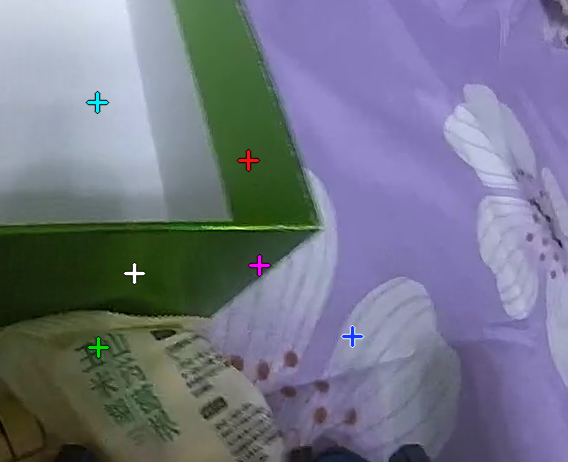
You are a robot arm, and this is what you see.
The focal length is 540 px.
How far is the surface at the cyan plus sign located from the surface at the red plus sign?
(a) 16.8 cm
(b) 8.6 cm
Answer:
(b)
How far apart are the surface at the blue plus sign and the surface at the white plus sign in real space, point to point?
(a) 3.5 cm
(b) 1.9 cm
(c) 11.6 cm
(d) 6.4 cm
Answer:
(c)
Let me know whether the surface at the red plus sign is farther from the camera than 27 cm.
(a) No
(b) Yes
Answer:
(a)
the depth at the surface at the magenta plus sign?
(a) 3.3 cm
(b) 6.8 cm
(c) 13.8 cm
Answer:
(c)
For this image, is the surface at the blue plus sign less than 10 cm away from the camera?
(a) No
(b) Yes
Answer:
(a)
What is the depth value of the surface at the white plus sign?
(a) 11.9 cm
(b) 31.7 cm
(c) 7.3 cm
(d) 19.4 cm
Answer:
(a)
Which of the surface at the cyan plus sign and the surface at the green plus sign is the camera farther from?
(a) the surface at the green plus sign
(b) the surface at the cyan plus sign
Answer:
(b)
